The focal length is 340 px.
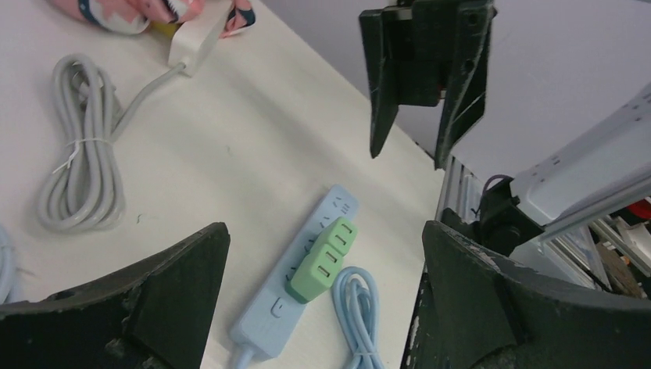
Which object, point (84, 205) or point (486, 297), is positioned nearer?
point (486, 297)

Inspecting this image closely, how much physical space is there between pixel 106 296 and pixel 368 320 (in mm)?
332

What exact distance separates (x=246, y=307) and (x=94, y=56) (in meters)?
0.321

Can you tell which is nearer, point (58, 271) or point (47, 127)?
point (58, 271)

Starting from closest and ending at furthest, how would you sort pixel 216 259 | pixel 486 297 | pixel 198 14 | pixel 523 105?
pixel 486 297, pixel 216 259, pixel 198 14, pixel 523 105

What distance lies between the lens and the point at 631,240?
1.145 meters

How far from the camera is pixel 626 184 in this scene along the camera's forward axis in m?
0.606

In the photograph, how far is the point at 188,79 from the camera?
437 millimetres

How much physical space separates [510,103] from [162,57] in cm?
63.7

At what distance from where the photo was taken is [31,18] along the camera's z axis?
0.357 meters

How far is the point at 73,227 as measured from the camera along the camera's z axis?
251 millimetres

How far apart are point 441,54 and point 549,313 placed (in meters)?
0.263

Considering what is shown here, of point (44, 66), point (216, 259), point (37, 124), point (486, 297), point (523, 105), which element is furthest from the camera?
point (523, 105)

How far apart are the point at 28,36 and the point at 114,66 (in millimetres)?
74

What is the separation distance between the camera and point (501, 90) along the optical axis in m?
0.674

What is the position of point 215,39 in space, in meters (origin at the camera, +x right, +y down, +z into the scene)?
(-0.159, -0.209, 0.486)

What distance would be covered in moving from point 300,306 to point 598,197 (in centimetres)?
65.2

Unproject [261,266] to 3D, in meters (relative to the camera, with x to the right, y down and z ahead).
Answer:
(-0.065, 0.083, 0.345)

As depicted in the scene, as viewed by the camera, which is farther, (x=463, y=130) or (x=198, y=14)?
(x=198, y=14)

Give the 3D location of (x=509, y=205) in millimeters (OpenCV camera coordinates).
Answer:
(244, 27, 441)

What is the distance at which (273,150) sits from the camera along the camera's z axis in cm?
45.2

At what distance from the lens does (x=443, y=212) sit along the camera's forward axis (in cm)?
60.7

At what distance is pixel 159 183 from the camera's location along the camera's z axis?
13.17 inches
